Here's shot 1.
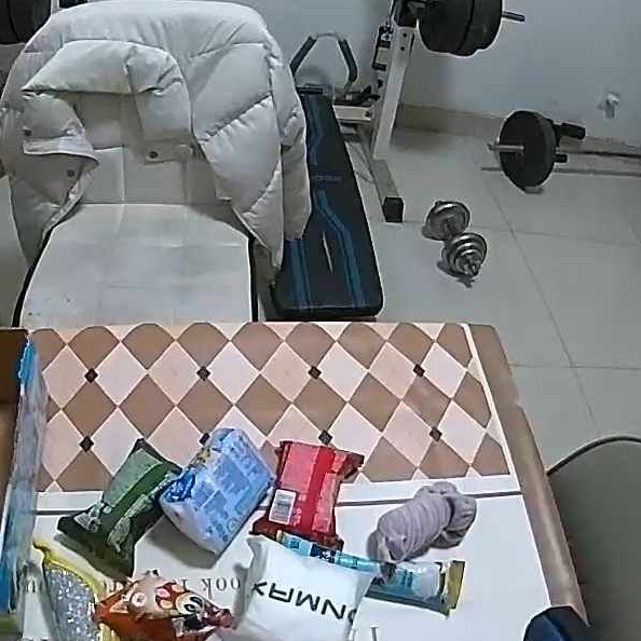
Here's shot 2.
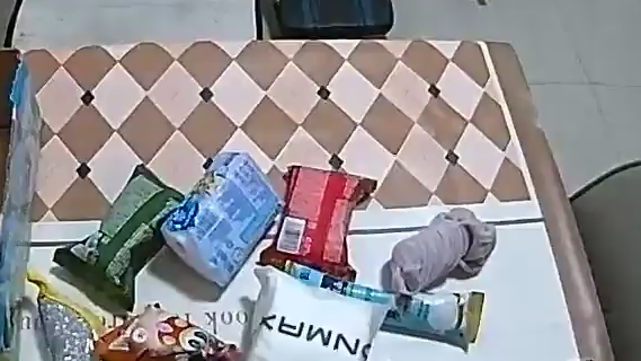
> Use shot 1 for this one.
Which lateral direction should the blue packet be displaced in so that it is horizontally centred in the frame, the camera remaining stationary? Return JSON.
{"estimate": "right"}
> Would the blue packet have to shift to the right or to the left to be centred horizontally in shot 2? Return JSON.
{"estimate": "right"}
